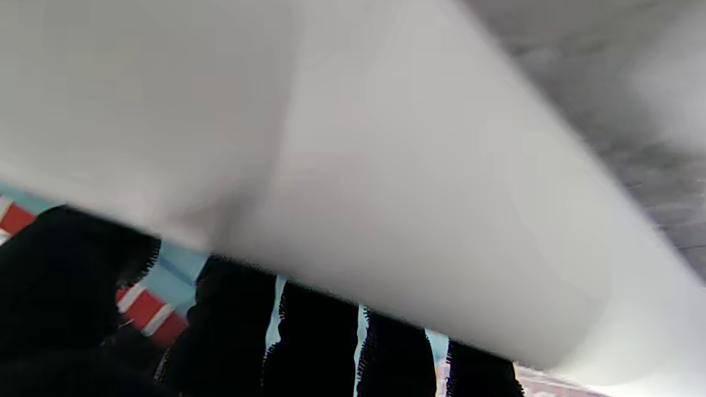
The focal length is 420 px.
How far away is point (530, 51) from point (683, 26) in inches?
0.88

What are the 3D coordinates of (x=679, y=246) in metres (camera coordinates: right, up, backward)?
(0.111, -0.017, -0.157)

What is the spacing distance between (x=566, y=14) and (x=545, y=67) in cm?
1.3

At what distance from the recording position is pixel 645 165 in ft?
0.38

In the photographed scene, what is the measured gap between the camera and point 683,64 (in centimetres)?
8.2

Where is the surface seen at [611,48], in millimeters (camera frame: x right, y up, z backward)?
(45, 27, -82)

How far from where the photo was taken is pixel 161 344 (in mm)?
220

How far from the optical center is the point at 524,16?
7.8 centimetres

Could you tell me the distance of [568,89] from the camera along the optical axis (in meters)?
0.09

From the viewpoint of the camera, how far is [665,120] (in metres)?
0.10

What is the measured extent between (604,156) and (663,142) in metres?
0.01

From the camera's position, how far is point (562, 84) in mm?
92

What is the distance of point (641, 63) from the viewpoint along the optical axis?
0.276ft

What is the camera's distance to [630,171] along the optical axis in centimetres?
11.9

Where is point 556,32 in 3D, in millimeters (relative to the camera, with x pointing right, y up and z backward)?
(35, 29, -80)
